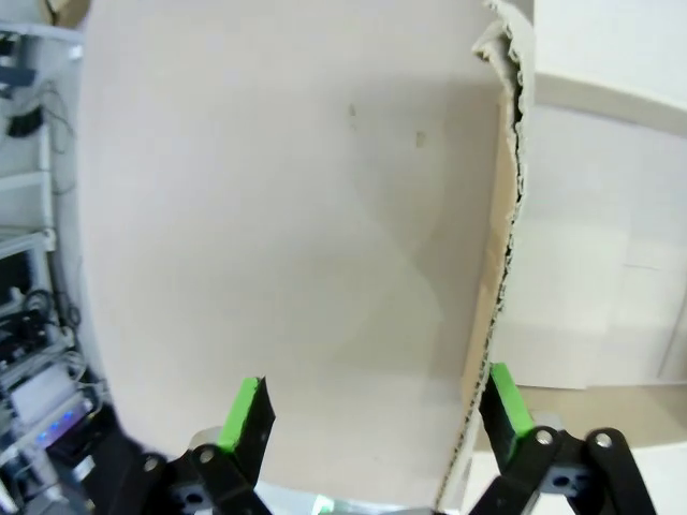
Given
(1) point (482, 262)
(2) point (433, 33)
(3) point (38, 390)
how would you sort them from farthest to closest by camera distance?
1. (3) point (38, 390)
2. (1) point (482, 262)
3. (2) point (433, 33)

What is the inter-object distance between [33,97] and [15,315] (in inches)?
42.12

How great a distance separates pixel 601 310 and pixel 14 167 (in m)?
2.123

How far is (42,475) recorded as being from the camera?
4.303 feet

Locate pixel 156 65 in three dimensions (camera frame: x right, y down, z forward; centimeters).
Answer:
(-17.9, -18.9, 31.0)

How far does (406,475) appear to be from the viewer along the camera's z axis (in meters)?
0.385

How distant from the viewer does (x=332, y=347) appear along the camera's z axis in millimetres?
354

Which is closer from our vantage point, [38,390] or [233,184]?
[233,184]

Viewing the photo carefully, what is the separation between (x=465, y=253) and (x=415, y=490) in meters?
0.282

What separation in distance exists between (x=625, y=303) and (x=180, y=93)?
0.447m

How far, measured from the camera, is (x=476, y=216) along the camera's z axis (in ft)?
0.974

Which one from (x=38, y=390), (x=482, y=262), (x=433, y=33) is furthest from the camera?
(x=38, y=390)

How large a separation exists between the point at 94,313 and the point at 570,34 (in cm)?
53.0

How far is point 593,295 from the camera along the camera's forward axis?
0.288 m

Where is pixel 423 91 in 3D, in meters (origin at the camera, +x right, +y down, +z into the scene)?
(0.062, -0.132, 0.277)

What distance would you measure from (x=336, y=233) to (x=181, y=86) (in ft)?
0.650

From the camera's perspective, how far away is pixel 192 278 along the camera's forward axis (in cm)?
36.3

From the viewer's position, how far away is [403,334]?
0.337m

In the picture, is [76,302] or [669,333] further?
[76,302]

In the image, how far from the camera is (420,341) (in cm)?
33.6

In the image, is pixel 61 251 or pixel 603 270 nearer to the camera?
pixel 603 270

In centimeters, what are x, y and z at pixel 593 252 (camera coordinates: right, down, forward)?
(20.8, -0.9, 27.9)

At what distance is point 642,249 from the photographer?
0.270 metres
